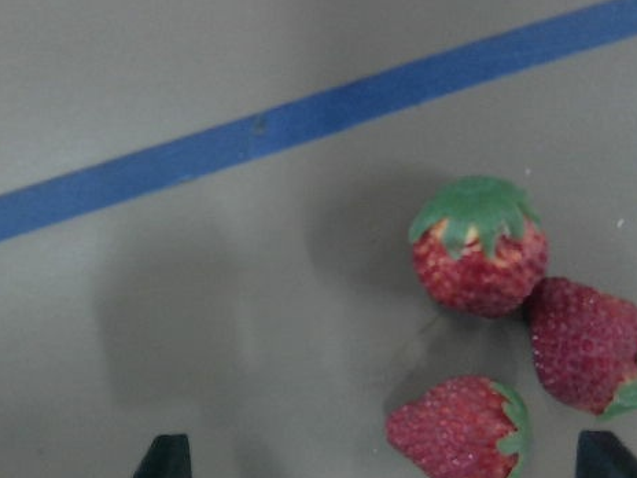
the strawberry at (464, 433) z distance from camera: 16 centimetres.
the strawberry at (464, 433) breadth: 3 centimetres.
